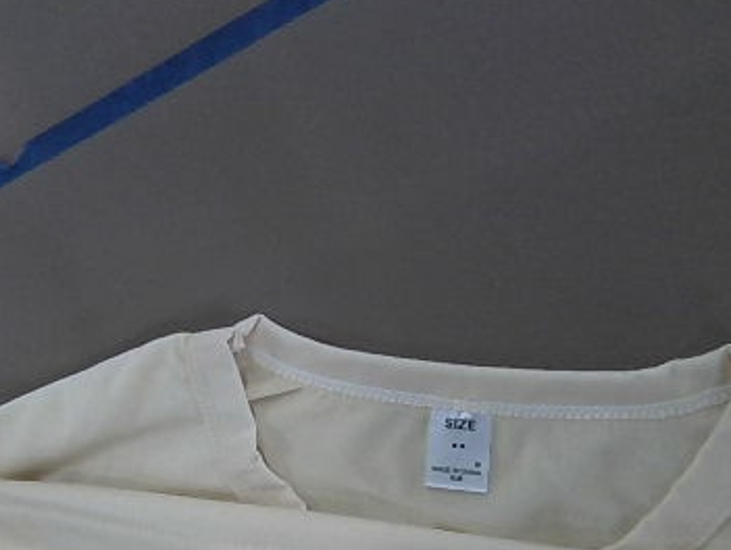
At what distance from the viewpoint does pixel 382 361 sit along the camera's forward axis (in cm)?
31.7

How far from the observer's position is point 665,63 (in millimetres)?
301

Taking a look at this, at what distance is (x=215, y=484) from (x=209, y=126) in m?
0.125

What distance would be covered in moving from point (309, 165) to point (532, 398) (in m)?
0.106

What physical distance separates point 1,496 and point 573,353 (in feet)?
0.684

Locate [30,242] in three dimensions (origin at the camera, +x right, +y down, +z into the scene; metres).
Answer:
(-0.122, -0.012, 0.345)

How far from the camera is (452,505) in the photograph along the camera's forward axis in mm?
318

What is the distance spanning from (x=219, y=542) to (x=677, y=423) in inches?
5.98

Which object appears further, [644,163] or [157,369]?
[157,369]

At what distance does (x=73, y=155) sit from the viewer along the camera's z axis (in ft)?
1.117

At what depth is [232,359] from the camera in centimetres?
32.2

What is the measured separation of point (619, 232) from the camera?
0.306m

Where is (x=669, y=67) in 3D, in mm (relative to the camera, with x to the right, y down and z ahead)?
(90, -61, 301)

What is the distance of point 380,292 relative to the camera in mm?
322

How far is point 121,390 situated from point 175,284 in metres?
0.043

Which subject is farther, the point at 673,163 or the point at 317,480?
the point at 317,480

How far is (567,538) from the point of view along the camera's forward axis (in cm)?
30.9

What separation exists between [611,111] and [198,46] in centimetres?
13.6

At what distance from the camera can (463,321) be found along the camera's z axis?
31.7 centimetres

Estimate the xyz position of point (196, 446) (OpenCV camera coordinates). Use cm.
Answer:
(-6.0, 6.1, 33.5)
